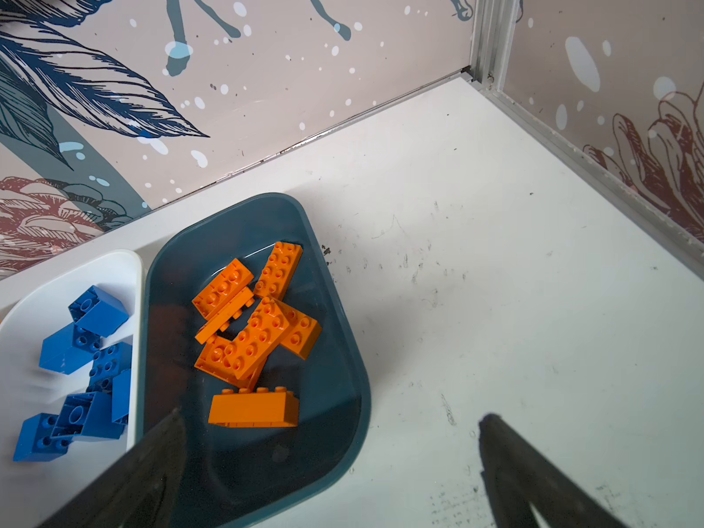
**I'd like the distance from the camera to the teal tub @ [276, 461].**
23.2 cm

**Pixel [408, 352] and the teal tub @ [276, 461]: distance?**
13.3 cm

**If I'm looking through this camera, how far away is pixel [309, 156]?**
41.9 cm

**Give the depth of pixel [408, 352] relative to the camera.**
25.9 cm

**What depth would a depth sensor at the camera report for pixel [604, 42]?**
31.1 cm

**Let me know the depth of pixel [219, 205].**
40.6 cm

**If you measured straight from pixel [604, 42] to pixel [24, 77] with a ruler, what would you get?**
62.6 cm

